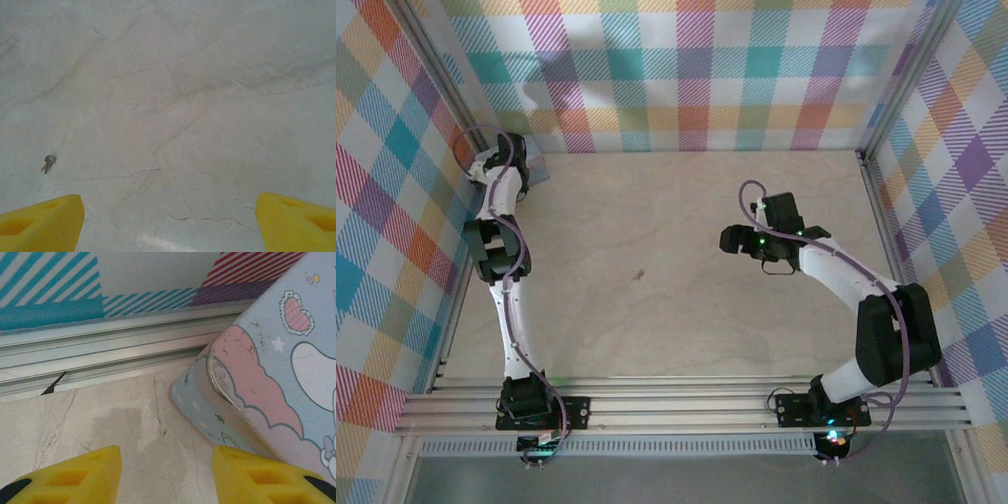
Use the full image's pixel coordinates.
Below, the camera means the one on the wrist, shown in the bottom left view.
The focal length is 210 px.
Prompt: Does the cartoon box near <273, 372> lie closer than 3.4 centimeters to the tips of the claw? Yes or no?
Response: No

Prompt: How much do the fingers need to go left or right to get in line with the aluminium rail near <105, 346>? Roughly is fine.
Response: Left 2 inches

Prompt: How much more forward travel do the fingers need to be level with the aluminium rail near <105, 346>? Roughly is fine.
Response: About 4 inches

